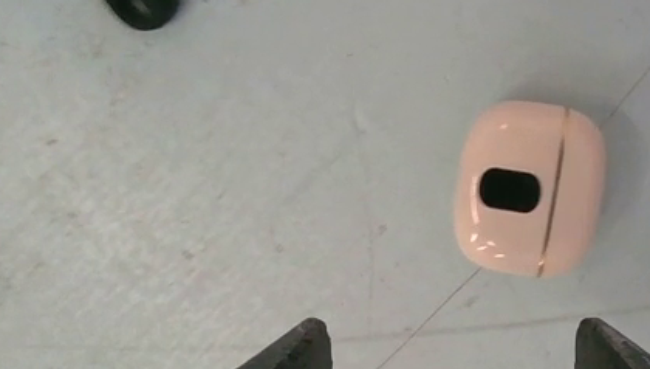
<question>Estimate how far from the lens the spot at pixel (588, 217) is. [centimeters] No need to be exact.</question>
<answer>19 cm or so.</answer>
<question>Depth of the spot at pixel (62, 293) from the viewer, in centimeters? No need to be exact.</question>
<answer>Its depth is about 26 cm.</answer>
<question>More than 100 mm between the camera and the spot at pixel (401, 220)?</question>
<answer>Yes</answer>
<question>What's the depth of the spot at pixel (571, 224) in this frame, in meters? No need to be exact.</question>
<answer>Roughly 0.19 m.</answer>
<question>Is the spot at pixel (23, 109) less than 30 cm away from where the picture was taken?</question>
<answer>Yes</answer>
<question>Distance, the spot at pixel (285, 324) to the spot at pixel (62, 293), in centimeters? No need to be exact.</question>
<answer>It's about 8 cm.</answer>
